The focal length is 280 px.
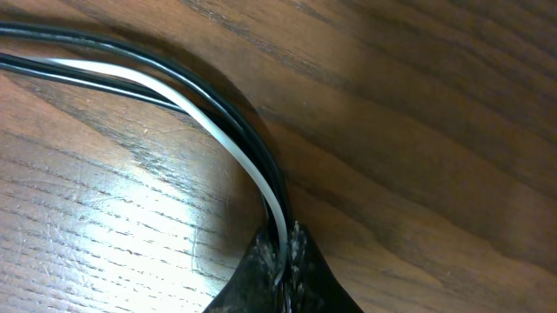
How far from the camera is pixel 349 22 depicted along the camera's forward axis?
0.290 ft

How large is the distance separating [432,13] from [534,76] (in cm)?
4.2

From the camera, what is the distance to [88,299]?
0.099m

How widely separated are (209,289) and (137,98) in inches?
2.75

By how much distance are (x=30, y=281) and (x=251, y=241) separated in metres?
0.079

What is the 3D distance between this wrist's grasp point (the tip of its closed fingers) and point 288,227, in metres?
0.011

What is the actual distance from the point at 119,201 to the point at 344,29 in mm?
92

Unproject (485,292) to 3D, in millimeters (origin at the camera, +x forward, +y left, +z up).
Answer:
(106, -79, -52)

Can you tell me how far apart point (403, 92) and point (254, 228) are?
6.7cm

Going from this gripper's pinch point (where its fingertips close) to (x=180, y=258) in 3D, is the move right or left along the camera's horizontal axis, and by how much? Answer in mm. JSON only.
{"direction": "left", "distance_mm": 33}

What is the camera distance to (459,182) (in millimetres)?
98

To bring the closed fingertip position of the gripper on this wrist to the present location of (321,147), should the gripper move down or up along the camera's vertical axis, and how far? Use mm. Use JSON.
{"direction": "up", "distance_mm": 37}

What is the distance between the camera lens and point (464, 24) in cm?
9.0

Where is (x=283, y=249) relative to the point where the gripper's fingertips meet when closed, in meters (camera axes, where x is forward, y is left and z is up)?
(0.001, -0.003, 0.003)

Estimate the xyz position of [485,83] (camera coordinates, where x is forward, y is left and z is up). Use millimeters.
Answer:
(93, -70, 24)

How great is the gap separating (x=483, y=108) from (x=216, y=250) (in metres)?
0.103

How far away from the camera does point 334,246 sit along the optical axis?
10.0cm

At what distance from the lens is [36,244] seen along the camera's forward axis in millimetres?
95

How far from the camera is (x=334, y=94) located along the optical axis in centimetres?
9.2

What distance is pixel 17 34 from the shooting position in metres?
0.084

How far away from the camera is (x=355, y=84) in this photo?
0.300 feet

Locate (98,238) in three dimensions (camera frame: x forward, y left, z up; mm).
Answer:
(96, 61, -28)
